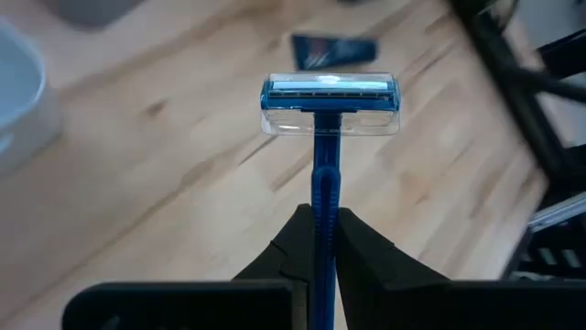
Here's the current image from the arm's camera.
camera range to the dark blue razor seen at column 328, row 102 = 8.6 centimeters
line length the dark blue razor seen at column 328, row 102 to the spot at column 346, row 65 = 29.1 centimeters
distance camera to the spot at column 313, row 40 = 33.8 centimeters
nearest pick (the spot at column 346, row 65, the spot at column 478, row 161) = the spot at column 346, row 65
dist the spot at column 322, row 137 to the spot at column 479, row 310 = 6.6 centimeters
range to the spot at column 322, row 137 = 9.4 centimeters
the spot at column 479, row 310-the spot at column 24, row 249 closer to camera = the spot at column 479, row 310
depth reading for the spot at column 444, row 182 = 41.0 centimeters
